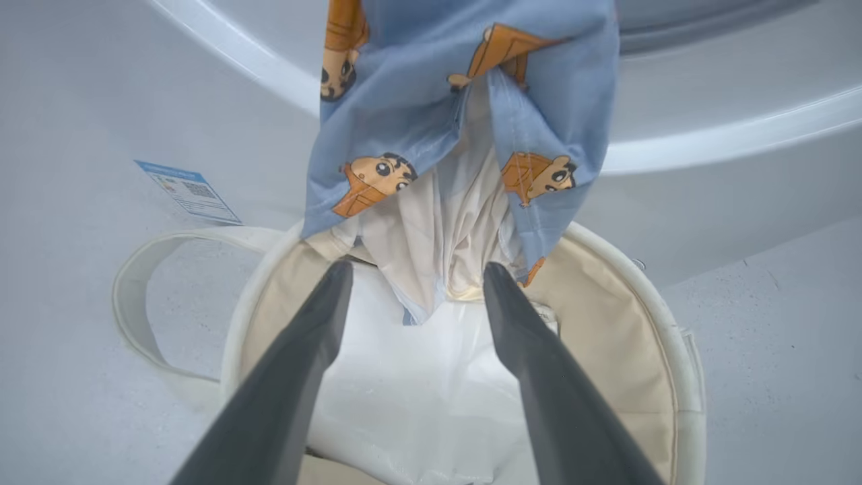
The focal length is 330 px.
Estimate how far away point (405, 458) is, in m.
0.279
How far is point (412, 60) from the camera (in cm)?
14.0
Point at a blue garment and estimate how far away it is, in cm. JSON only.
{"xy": [411, 49], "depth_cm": 13.9}
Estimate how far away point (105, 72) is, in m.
0.209
